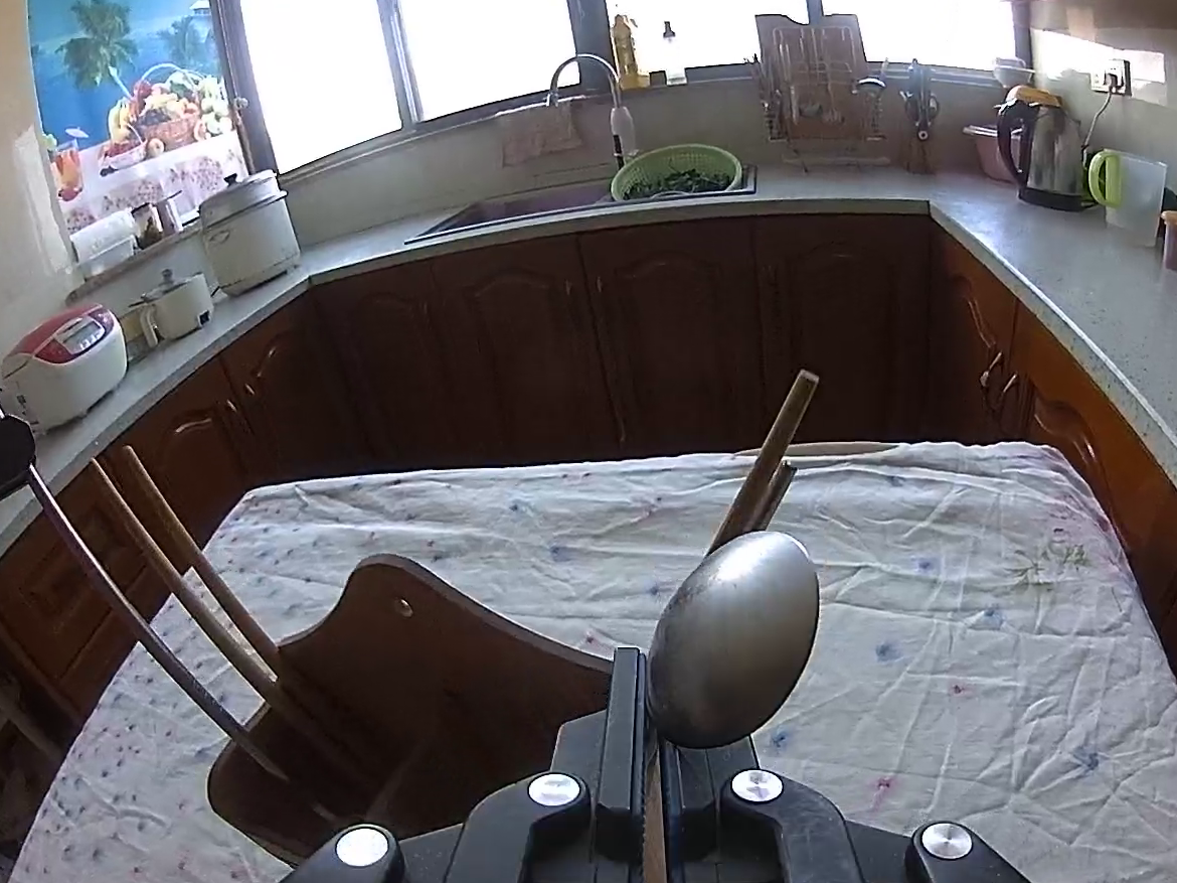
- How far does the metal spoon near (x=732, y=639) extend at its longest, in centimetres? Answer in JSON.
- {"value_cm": 3.6}
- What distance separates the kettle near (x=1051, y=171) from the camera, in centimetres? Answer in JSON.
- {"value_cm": 92.6}
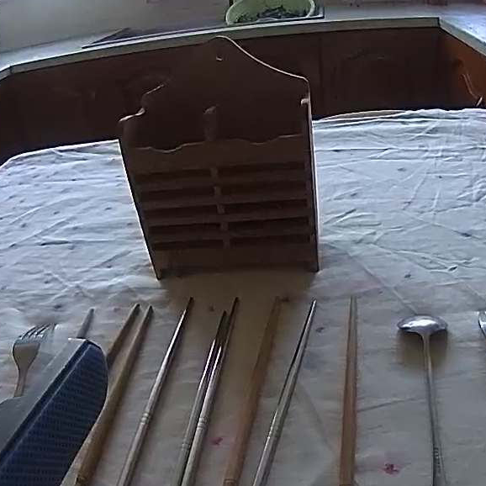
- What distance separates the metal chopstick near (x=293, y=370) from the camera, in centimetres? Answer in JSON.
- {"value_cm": 32.0}
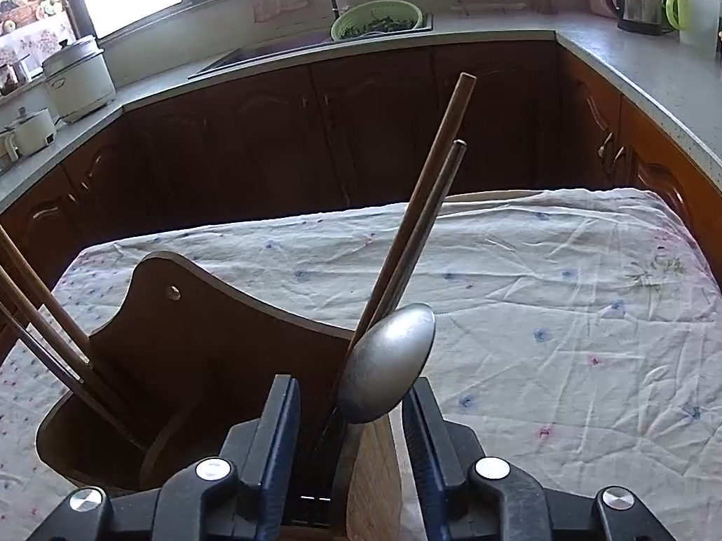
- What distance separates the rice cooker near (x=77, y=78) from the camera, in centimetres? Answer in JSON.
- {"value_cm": 130.7}
